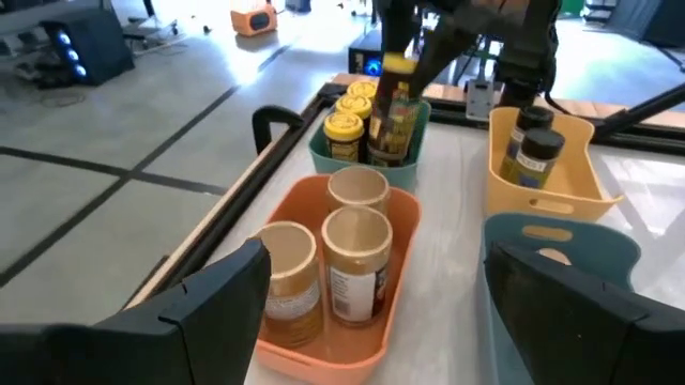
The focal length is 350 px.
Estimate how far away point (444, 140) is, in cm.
60.8
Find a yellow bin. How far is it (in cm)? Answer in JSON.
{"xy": [569, 199], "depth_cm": 36.9}
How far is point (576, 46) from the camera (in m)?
3.52
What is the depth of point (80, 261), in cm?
144.2
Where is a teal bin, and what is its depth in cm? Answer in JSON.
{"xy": [603, 251], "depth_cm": 33.9}
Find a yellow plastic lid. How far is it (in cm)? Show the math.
Location: (344, 126)
Edges: (324, 126), (362, 126)
Apparent size = 362 − 324 = 38 px
Physical size ≈ 4.6 cm
Distance from the camera = focal length × physical size / apparent size = 350 × 4.6 / 38 = 42.4 cm
